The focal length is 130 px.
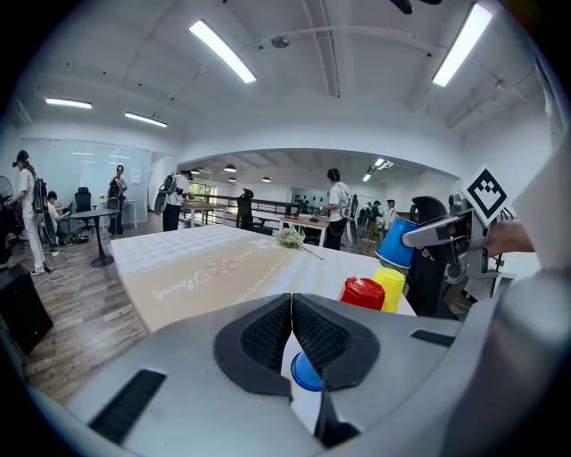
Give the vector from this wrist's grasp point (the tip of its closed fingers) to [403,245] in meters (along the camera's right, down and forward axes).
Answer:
(0.188, -0.023, 0.078)

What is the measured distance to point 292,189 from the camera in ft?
14.589

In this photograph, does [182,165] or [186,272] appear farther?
[182,165]

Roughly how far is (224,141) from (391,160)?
3787 mm

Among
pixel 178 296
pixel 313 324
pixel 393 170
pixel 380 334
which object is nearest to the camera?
pixel 380 334

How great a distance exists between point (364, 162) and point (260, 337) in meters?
5.091

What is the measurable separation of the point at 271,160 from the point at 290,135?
1918 millimetres

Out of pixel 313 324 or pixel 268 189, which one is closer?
pixel 313 324

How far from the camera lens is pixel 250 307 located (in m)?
0.081

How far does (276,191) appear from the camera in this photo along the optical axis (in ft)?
15.452

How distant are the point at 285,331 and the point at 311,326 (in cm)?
2.9

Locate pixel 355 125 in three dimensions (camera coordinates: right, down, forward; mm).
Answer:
(1215, -1866, 1947)

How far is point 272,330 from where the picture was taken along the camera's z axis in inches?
3.04

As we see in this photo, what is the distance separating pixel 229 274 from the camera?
0.389 meters

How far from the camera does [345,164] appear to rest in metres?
4.233

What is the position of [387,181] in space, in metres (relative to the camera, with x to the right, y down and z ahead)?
(3.403, -1.603, 3.892)

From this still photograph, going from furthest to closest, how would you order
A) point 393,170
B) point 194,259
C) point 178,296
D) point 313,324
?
point 393,170 > point 194,259 > point 178,296 > point 313,324

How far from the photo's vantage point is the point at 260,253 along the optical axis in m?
0.595

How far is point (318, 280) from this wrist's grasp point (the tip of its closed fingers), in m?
0.352

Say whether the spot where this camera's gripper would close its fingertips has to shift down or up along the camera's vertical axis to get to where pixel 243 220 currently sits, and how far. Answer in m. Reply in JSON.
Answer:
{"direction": "up", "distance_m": 0.189}

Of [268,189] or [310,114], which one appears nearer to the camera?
[310,114]

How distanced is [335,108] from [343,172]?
257.1cm

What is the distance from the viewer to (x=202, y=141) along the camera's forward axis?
319.2 centimetres

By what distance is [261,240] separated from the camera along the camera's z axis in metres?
0.797

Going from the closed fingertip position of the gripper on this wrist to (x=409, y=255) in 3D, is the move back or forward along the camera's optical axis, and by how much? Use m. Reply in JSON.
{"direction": "forward", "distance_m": 0.075}

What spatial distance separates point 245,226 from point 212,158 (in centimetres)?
272.4

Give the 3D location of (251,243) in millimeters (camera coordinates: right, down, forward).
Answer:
(-203, 82, 720)
